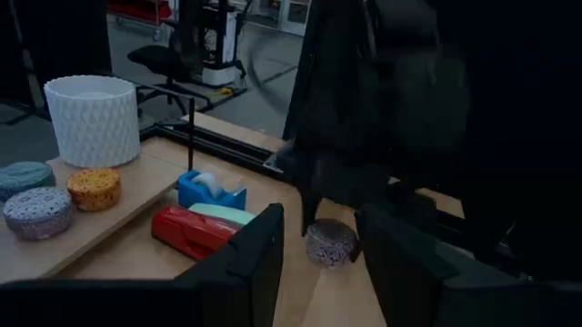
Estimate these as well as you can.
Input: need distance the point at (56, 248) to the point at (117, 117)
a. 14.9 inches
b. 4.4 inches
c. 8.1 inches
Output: c. 8.1 inches
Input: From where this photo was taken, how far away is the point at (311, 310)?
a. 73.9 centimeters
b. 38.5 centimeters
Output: b. 38.5 centimeters
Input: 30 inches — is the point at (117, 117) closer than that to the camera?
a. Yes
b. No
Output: a. Yes
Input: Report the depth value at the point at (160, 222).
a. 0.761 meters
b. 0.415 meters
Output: b. 0.415 meters
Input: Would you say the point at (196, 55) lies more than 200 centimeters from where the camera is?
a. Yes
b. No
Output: a. Yes
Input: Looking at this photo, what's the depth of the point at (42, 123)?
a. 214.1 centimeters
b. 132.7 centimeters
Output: a. 214.1 centimeters
